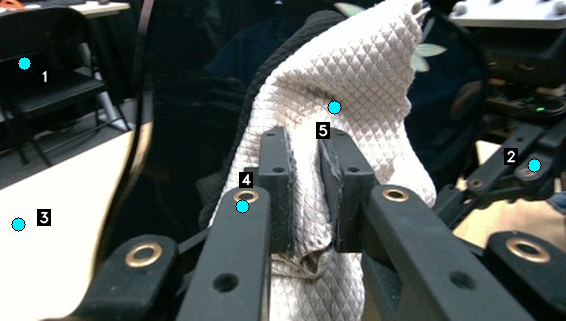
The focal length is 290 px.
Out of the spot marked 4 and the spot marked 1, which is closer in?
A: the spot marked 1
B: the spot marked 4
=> B
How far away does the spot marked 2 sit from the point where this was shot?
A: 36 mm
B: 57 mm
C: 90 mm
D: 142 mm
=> D
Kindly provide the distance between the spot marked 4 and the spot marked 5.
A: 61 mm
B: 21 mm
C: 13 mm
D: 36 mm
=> A
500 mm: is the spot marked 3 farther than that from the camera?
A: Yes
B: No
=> B
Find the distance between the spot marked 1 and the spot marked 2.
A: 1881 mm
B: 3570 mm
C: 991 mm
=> A
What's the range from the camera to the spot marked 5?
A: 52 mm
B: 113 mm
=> B
